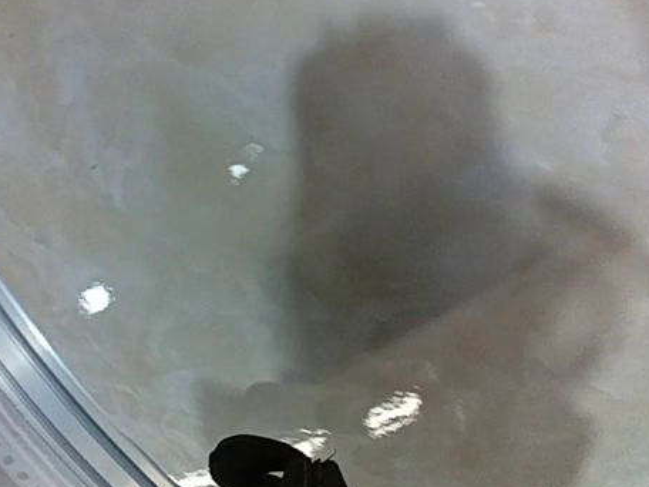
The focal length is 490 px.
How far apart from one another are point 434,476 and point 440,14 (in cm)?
11.3

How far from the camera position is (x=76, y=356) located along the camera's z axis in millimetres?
142

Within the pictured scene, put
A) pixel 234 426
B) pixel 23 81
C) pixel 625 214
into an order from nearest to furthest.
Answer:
1. pixel 625 214
2. pixel 23 81
3. pixel 234 426

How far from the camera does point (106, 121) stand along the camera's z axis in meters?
0.105

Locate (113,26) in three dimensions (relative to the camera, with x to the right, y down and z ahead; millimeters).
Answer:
(-48, -49, 96)

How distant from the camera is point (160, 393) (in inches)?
5.37

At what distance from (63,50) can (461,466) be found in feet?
0.486

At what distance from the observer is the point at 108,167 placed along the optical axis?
11.0 centimetres

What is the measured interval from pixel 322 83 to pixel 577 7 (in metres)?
0.051

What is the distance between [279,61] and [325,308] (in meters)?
0.054

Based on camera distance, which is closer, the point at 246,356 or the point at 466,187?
the point at 466,187

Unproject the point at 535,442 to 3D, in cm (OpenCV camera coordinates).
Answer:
(5.4, 5.0, 10.9)

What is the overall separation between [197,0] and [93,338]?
0.336 feet

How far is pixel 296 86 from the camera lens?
0.091 metres

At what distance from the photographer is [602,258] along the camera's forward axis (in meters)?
0.088

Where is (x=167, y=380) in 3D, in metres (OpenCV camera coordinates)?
(-0.046, 0.040, 0.133)

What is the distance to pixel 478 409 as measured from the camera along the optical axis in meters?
0.109

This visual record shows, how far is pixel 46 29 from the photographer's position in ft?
0.329

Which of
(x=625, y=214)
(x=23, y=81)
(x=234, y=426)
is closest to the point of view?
(x=625, y=214)

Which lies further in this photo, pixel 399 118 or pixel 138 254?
pixel 138 254

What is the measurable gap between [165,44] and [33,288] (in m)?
0.092

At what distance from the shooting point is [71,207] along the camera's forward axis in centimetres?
11.9
